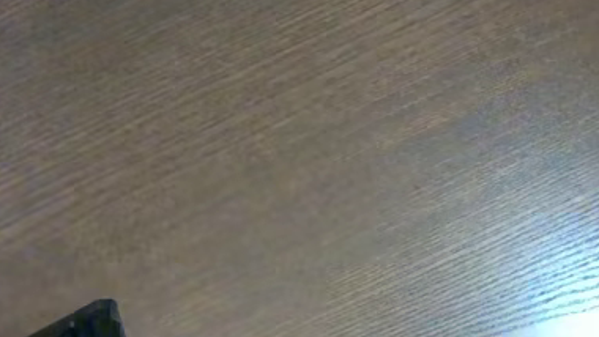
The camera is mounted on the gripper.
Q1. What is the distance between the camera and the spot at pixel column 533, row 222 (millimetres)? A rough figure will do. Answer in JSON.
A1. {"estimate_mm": 259}

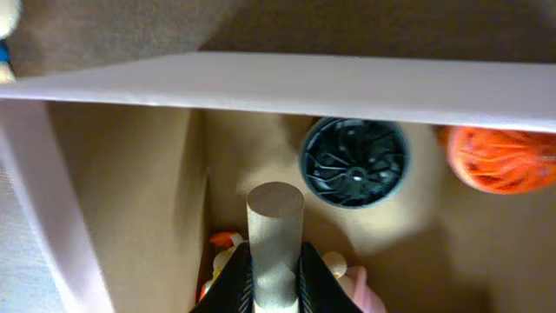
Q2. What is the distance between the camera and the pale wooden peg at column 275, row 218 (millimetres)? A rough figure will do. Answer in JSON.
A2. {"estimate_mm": 80}

